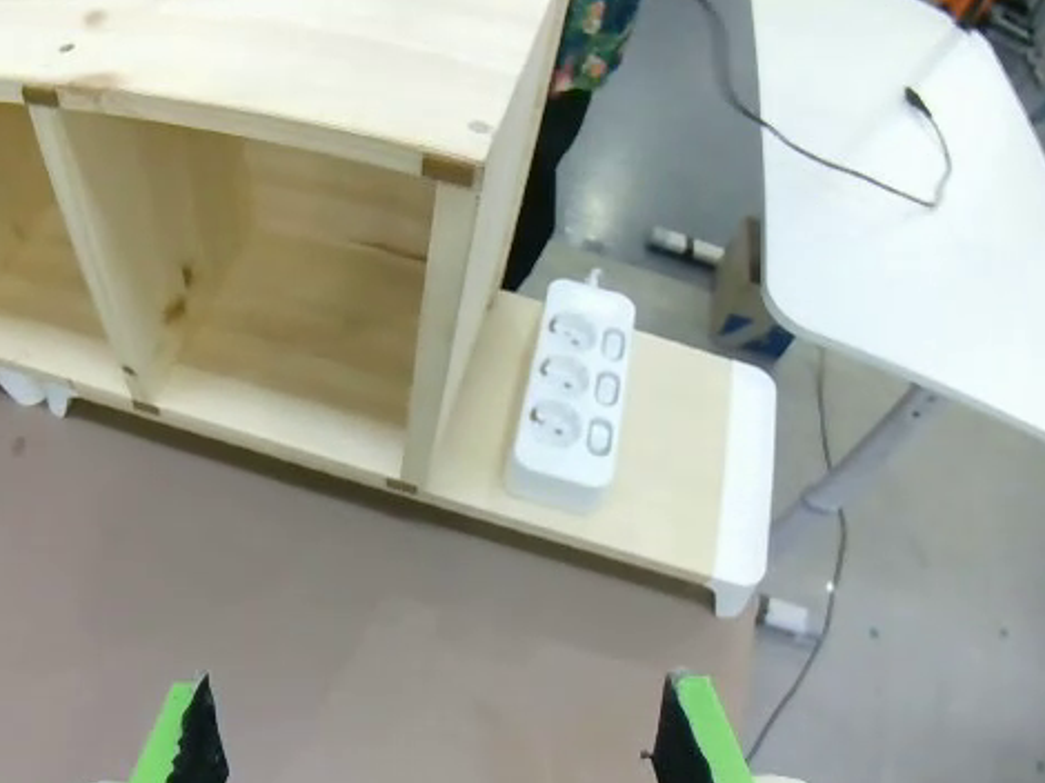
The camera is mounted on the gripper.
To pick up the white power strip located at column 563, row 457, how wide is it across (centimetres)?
Approx. 6.7 cm
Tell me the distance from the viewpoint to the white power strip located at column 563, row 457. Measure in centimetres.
Approx. 52.2 cm
